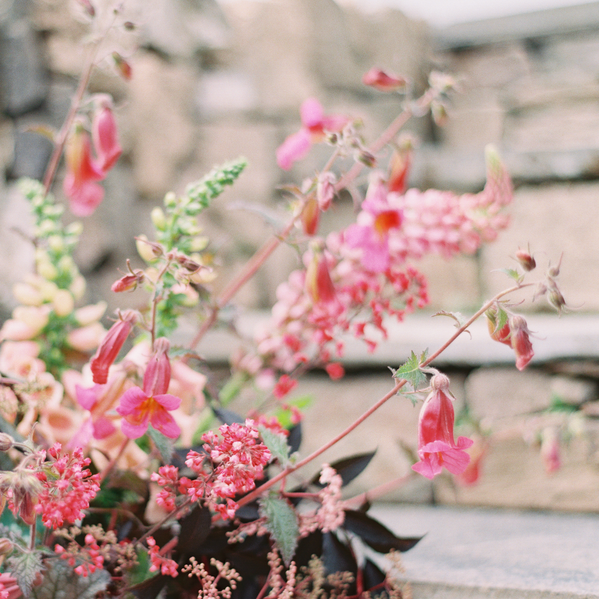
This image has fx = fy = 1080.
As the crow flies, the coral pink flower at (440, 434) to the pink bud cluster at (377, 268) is 194 millimeters.
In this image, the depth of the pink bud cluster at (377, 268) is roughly 815 millimeters.
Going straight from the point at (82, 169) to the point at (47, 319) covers 124 millimeters.
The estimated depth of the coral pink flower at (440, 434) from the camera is 659 millimeters.
